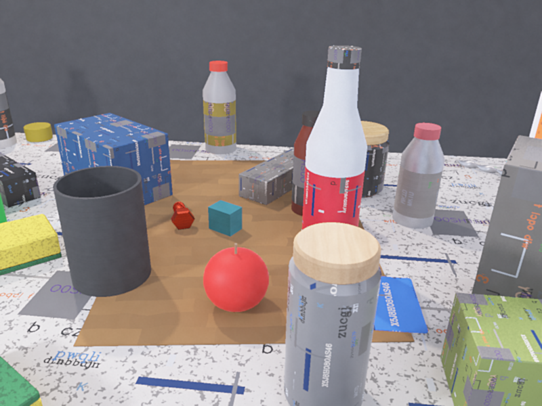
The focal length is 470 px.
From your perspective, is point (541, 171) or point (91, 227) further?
point (91, 227)

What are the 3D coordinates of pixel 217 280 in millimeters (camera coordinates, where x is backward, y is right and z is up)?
(-420, -48, -69)

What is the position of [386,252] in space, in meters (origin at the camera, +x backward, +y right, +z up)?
(-0.552, 0.136, -0.058)

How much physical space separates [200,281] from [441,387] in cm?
24.8

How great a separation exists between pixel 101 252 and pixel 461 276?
1.230 ft

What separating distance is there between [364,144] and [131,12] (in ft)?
2.52

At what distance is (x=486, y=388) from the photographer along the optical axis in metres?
0.32

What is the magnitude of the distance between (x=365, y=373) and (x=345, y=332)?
0.178 feet

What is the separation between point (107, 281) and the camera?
457mm

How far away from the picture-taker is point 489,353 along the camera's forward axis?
0.31m

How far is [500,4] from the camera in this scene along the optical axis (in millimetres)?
933

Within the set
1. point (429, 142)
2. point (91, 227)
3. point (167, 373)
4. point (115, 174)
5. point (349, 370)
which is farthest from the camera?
point (429, 142)

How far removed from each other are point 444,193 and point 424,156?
0.539 feet

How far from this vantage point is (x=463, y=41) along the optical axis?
970 mm

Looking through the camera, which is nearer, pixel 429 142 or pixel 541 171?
pixel 541 171

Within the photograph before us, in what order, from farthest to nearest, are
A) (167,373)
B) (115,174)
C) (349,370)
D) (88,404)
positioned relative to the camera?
(115,174) > (167,373) > (88,404) > (349,370)

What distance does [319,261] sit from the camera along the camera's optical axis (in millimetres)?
282

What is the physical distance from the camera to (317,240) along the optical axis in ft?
1.00

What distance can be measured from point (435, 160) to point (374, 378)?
295 mm

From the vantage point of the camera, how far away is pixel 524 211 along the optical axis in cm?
37.7

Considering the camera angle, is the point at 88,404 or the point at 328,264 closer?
the point at 328,264

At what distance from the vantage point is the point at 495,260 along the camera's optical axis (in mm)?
404

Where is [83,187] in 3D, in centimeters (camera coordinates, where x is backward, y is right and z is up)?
(-48.5, -19.3, 1.6)
